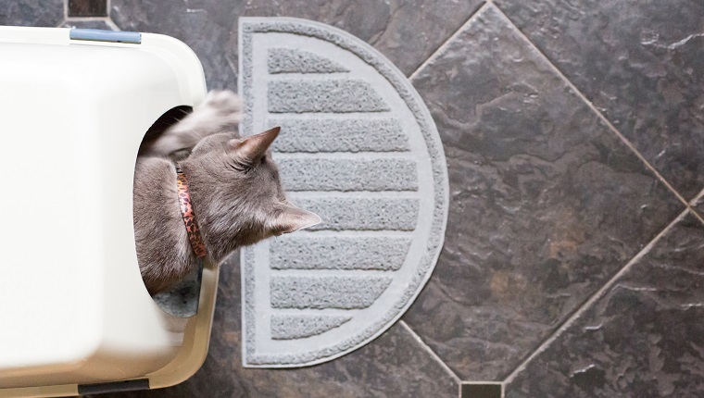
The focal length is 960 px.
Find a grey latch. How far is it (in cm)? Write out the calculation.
Position in the image: (106, 35)
Edge pixels: (69, 33), (141, 38)
Apparent size = √((141 − 69)² + (38 − 33)²) = 72 px
Real size ≈ 8.2 cm
Distance from the camera = focal length × real size ÷ apparent size = 960 × 8.2 ÷ 72 = 109.3 cm
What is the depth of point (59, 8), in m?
1.209
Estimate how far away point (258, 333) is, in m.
1.223
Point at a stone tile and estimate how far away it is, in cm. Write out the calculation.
Position in the image: (523, 203)
Edge pixels: (507, 22), (512, 369)
Apparent size = √((512 − 507)² + (369 − 22)²) = 347 px
Real size ≈ 44.9 cm
Distance from the camera = focal length × real size ÷ apparent size = 960 × 44.9 ÷ 347 = 124.2 cm
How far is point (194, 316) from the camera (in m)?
1.078
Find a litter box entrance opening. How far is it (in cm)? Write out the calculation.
Position in the image: (191, 283)
Edge pixels: (165, 113), (183, 317)
Apparent size = √((183 − 165)² + (317 − 113)²) = 205 px
Real size ≈ 22.9 cm
Distance from the camera = focal length × real size ÷ apparent size = 960 × 22.9 ÷ 205 = 107.2 cm
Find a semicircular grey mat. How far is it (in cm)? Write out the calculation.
Position in the image: (339, 181)
Edge pixels: (333, 29), (339, 354)
Apparent size = √((339 − 333)² + (354 − 29)²) = 325 px
Real size ≈ 41.4 cm
Distance from the camera = focal length × real size ÷ apparent size = 960 × 41.4 ÷ 325 = 122.3 cm
